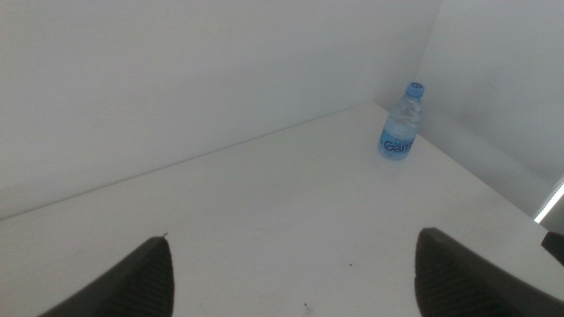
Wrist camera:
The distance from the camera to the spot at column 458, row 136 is ninety-seven centimetres.
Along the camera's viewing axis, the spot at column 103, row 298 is eight centimetres out.
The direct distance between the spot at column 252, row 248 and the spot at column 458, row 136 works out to sixty-two centimetres.
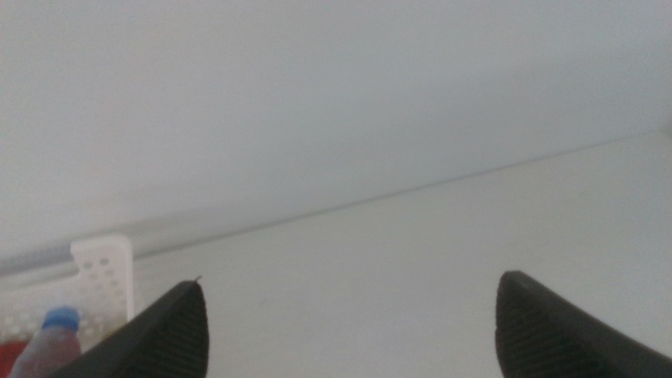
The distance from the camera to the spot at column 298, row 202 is sixty-six centimetres.
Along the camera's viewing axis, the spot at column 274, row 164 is sixty centimetres out.
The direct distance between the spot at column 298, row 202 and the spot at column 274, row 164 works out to eight centimetres.
